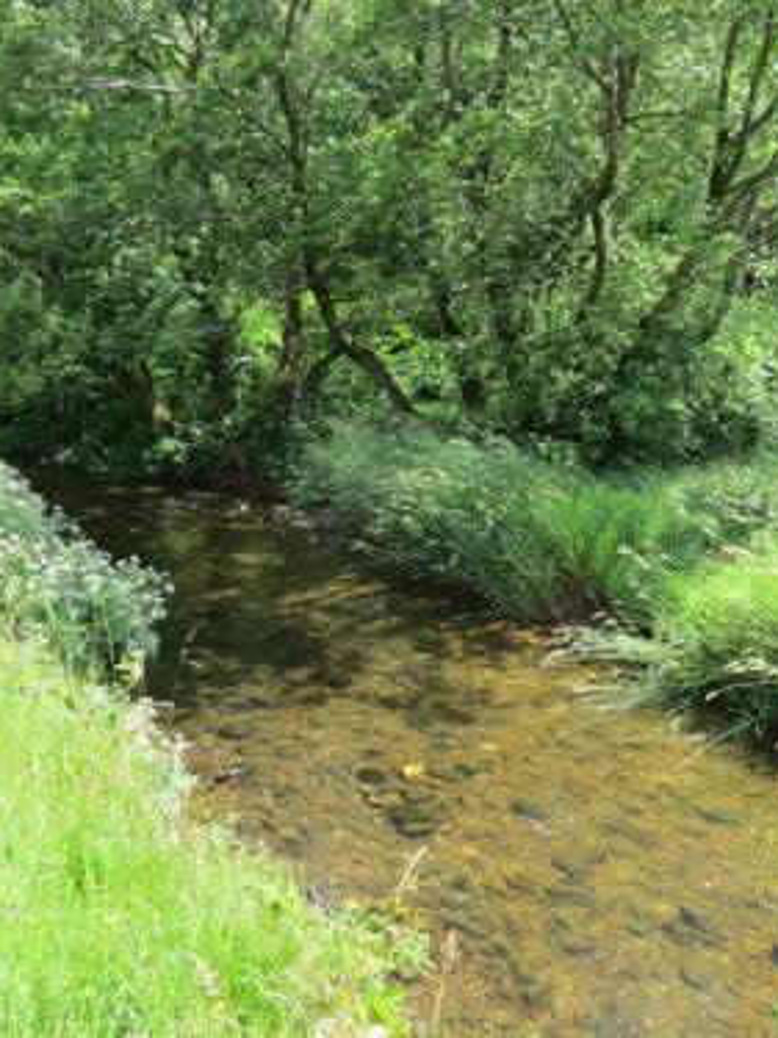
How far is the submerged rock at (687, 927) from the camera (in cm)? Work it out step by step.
Endpoints: (663, 927), (714, 927)
Real size: about 25.1 cm
Apparent size = 714 - 663 = 51 px
Focal length: about 950 px
Depth = focal length * real size / apparent size = 950 * 25.1 / 51 = 467.5 cm
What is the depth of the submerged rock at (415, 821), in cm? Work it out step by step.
Endpoints: (387, 812), (440, 829)
Real size: about 33.3 cm
Apparent size = sqrt((440 - 387)^2 + (829 - 812)^2) = 56 px
Depth = focal length * real size / apparent size = 950 * 33.3 / 56 = 564.9 cm
